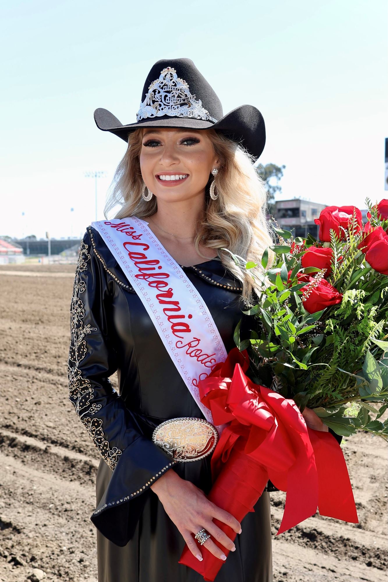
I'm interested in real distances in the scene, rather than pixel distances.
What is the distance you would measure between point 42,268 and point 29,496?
29988 mm

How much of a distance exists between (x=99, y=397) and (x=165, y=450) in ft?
0.82

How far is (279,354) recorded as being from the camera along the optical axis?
1.21m

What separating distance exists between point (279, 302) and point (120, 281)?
524 mm

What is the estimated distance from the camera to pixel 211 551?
121 cm

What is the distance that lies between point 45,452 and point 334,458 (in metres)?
2.84

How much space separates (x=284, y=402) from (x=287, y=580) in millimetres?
1642

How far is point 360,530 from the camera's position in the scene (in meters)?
2.71

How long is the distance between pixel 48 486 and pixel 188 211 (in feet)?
7.57

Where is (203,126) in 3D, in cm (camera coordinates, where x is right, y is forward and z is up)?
(3, 157, 54)

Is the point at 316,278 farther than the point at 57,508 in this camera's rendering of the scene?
No

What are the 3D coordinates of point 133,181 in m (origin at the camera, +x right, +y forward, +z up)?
(-0.24, 1.89, 0.43)

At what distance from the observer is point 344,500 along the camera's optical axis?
129cm

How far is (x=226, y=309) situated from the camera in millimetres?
1486

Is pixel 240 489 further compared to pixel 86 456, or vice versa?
pixel 86 456

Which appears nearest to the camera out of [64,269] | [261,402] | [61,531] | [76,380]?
[261,402]

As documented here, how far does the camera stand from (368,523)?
276cm

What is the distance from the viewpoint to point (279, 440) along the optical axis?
1150 millimetres

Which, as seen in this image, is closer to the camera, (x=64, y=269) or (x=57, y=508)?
(x=57, y=508)

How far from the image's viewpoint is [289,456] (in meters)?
1.17

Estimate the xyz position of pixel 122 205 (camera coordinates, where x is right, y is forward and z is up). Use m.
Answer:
(-0.29, 1.92, 0.34)

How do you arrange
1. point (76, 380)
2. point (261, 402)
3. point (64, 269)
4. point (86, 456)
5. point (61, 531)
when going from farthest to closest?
point (64, 269) → point (86, 456) → point (61, 531) → point (76, 380) → point (261, 402)

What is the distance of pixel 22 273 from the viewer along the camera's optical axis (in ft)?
83.7
